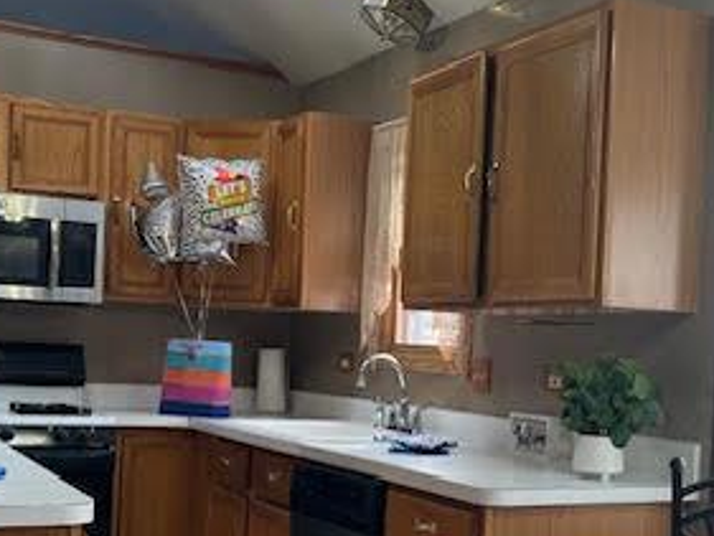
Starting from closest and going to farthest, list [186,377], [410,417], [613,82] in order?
[613,82] → [410,417] → [186,377]

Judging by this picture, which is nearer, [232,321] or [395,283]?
[395,283]

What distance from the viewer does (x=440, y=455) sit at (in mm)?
3399

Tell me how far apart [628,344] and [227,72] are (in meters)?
3.04

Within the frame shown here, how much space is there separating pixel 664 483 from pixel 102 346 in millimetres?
3176

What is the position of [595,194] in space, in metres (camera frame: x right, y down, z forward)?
(0.59, -0.18, 2.82)

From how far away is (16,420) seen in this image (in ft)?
14.6

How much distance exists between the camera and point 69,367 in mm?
5186

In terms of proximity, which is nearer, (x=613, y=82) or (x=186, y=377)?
(x=613, y=82)

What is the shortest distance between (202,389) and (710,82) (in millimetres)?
2637

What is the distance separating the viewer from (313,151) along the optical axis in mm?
4779

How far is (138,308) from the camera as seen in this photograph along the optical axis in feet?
17.7

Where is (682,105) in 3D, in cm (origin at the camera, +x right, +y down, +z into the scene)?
(82, -41, 289)

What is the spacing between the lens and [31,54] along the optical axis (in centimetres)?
531

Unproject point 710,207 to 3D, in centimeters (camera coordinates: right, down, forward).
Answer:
(89, -16, 288)

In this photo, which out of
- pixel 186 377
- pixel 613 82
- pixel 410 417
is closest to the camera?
pixel 613 82

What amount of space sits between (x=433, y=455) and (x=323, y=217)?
1624mm

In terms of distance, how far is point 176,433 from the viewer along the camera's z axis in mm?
4638

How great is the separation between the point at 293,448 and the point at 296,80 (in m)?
2.45

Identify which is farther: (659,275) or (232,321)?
(232,321)

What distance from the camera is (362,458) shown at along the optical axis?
318cm

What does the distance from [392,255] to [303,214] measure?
0.41 meters

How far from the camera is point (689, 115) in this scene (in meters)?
2.90
